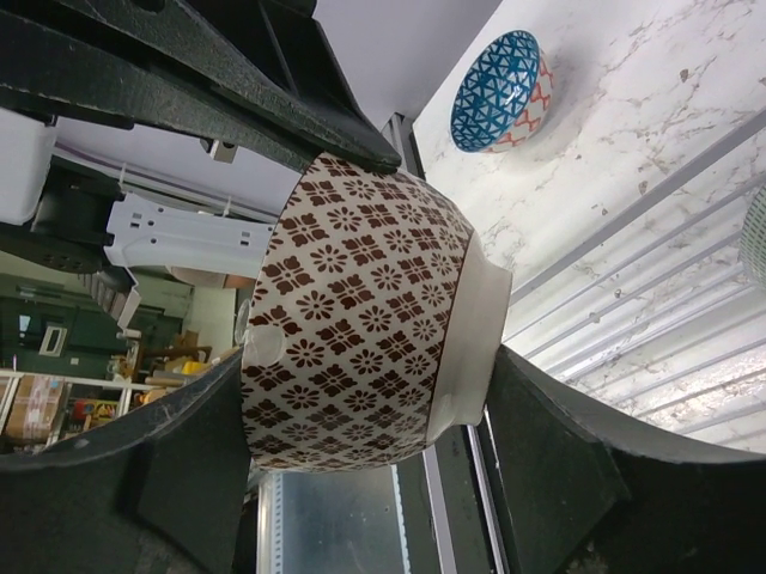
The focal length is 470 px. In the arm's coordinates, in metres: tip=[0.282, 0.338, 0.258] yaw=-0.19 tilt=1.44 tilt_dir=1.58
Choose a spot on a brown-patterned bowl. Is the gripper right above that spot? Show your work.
Brown-patterned bowl: pixel (378, 307)
Where the gripper would land: (720, 426)
Offset right in the picture ≈ 0.027 m (measured parallel to the ground, though from here the point appears left of the landing spot)
Offset up in the picture ≈ 0.000 m
Picture right, in the arm's axes = (cos(yaw), sin(yaw)) = (cos(-0.19), sin(-0.19)) = (0.982, -0.189)
Picture up, in the arm's axes = (-sin(yaw), cos(yaw)) = (0.189, 0.982)
Move = offset right × picture right + offset up × picture up = 0.027 × (0.982, -0.189) + 0.000 × (0.189, 0.982) = (0.027, -0.005) m
Target = tip + move = (0.282, 0.338) + (0.027, -0.005) = (0.309, 0.333) m
Length of the move = √(0.027² + (-0.005)²) = 0.027 m
Lined up (within 0.02 m)? 0.027 ≥ 0.02, so no
